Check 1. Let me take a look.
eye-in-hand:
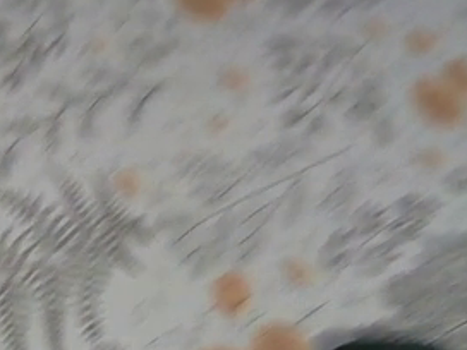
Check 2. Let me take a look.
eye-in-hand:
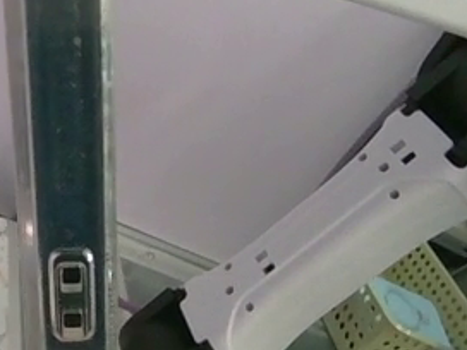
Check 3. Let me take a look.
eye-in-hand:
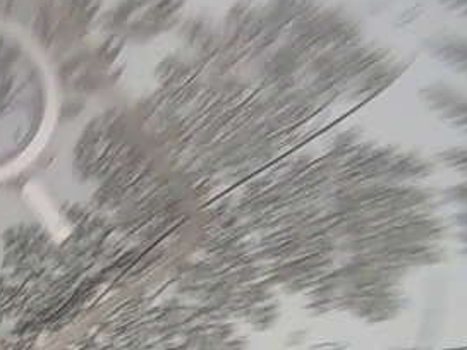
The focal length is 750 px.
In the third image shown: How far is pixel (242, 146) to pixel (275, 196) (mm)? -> around 18 mm
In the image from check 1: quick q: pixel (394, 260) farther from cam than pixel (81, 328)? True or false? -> true
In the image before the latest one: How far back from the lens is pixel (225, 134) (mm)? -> around 817 mm
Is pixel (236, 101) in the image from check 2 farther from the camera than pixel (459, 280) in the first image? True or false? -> true
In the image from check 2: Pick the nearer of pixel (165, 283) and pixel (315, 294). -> pixel (315, 294)
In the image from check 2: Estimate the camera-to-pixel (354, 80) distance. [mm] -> around 818 mm
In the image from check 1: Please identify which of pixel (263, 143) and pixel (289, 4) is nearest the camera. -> pixel (263, 143)
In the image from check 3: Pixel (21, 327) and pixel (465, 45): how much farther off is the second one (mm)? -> around 60 mm
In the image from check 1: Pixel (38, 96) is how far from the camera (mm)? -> around 418 mm
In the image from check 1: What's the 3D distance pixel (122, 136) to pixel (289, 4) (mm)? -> around 186 mm
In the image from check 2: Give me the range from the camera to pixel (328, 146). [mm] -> around 861 mm
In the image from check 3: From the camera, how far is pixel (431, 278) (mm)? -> around 250 mm
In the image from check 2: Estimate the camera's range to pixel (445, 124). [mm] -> around 460 mm
